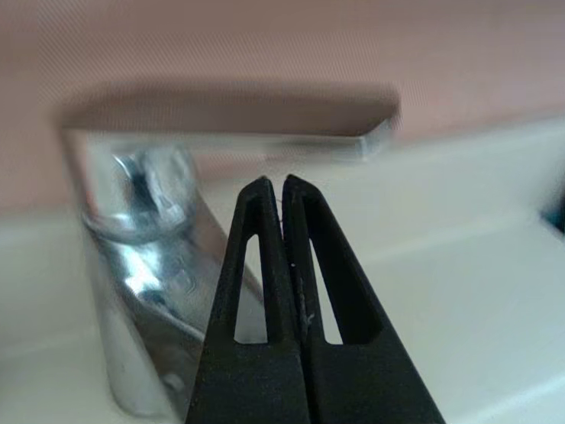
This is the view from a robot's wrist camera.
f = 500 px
**Question:** How far apart are the chrome faucet at pixel <141, 254> and the spot at pixel <35, 129> in real space, point to point in m? Number only.
**Answer:** 0.092

**Question:** The spot at pixel <35, 129> vs the chrome faucet at pixel <141, 254>: is the first one nearer the camera?
**Answer:** No

**Question:** Between the spot at pixel <98, 204> and the spot at pixel <483, 2>, how far is it in m? Number only.
**Answer:** 0.232

